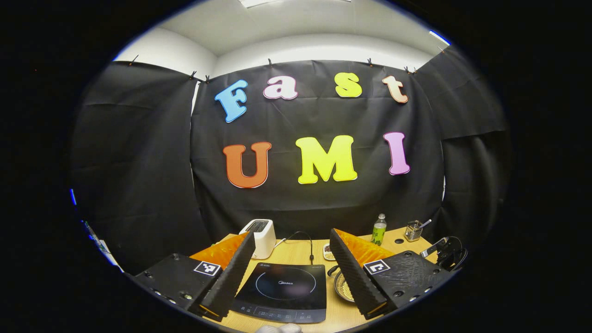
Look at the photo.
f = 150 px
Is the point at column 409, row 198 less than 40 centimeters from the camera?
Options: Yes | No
No
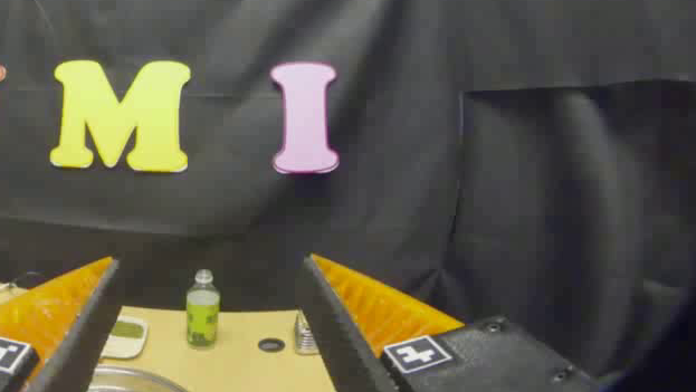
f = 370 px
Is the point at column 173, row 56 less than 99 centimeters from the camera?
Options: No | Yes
Yes
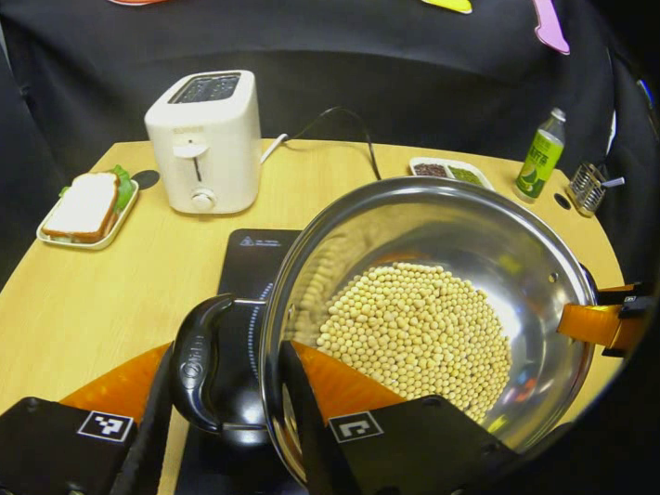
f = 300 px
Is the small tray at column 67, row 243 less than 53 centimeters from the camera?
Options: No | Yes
Yes
